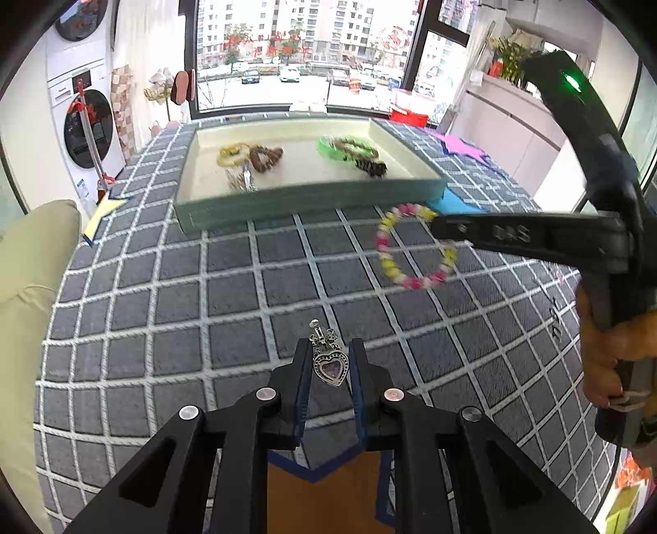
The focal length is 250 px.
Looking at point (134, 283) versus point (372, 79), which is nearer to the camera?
point (134, 283)

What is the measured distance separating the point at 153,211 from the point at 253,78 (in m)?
1.977

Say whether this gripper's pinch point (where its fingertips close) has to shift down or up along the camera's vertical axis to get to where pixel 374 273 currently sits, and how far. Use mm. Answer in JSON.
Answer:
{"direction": "up", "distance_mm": 41}

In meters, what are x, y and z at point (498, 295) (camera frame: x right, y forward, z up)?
(0.162, 0.207, -0.014)

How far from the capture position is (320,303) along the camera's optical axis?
17.7 centimetres

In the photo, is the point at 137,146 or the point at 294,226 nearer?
the point at 294,226

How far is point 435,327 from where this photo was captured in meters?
0.176

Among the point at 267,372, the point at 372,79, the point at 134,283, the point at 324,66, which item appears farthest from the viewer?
the point at 372,79

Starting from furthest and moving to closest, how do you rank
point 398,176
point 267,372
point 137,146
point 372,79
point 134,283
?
point 372,79 → point 137,146 → point 398,176 → point 134,283 → point 267,372

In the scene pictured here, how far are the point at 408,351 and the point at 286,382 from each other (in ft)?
0.347

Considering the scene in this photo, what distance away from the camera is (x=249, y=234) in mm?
209

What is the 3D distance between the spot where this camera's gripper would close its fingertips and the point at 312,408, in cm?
4.0

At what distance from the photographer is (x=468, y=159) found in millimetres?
425

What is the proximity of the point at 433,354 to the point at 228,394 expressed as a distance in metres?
0.137

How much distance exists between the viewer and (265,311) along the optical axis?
167 millimetres

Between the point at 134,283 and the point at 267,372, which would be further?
the point at 134,283

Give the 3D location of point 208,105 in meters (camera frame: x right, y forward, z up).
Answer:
(-0.985, 1.505, 1.411)

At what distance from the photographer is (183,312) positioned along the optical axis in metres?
0.156

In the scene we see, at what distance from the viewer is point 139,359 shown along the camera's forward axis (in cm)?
12.9

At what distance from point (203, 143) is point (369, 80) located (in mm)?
2003

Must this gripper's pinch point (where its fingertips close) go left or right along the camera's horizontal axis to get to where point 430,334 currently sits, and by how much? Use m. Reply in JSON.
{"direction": "right", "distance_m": 0.073}

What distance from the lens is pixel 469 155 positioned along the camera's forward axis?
447 millimetres

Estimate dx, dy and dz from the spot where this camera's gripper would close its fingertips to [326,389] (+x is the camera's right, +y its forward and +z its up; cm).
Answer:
(-0.3, 1.0, -3.0)

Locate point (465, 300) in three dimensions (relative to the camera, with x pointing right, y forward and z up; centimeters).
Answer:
(11.5, 19.6, -1.7)

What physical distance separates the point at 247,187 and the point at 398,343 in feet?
0.676

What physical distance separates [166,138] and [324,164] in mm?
310

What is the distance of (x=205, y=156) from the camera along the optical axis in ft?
0.939
